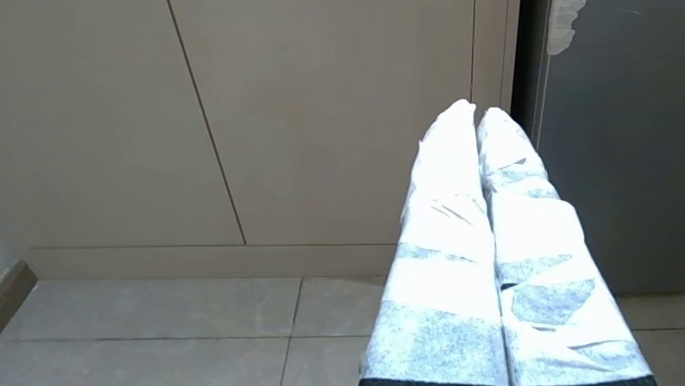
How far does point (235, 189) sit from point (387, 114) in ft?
1.127

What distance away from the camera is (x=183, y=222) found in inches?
47.22

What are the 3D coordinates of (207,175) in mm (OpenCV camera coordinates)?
(-246, -34, 1101)

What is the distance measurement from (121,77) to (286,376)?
61.3 centimetres

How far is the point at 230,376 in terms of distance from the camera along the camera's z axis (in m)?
1.140

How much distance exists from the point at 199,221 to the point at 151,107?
0.280m

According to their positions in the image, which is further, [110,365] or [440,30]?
[110,365]

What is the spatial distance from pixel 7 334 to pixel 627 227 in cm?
125.6

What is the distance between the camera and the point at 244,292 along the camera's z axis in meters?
1.282

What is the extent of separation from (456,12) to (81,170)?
748 millimetres

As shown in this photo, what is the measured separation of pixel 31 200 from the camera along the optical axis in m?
1.189

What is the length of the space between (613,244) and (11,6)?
1076mm

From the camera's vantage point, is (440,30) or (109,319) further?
(109,319)

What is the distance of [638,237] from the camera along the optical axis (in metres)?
1.001

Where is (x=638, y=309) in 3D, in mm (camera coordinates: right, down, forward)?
(620, 247, 1119)

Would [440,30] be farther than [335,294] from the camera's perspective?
No

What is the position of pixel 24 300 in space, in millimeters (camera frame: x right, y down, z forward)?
(-674, 227, 1339)

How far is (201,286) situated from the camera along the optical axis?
4.297 ft

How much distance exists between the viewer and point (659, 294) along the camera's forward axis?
1.133 metres

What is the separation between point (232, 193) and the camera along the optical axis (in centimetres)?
112.8

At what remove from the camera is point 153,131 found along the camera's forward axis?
1.037 m
